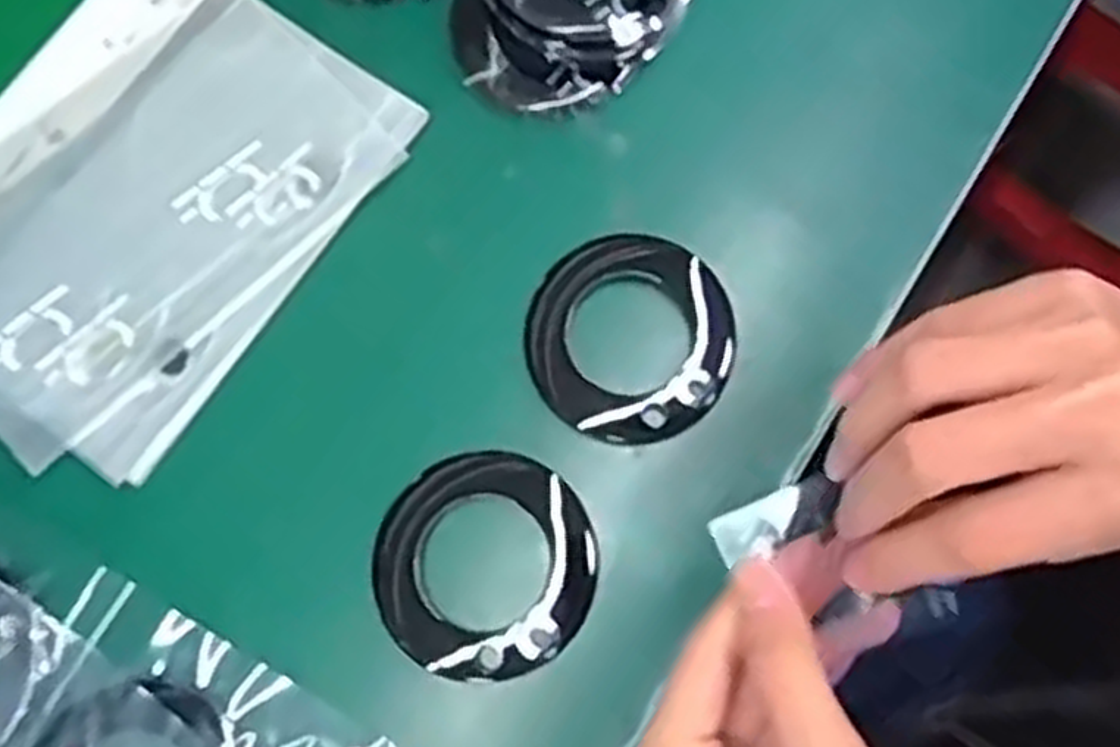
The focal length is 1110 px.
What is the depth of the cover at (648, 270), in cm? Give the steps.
Edges: (523, 339), (737, 339)
Real size ≈ 8.0 cm
Size in pixels = 737 - 523 = 214 px
Distance = focal length · real size / size in pixels = 1110 · 8.0 / 214 = 41.5 cm
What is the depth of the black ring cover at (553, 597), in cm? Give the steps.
Edges: (486, 450), (484, 681)
Real size ≈ 8.2 cm
Size in pixels = √((486 - 484)² + (681 - 450)²) = 231 px
Distance = focal length · real size / size in pixels = 1110 · 8.2 / 231 = 39.4 cm
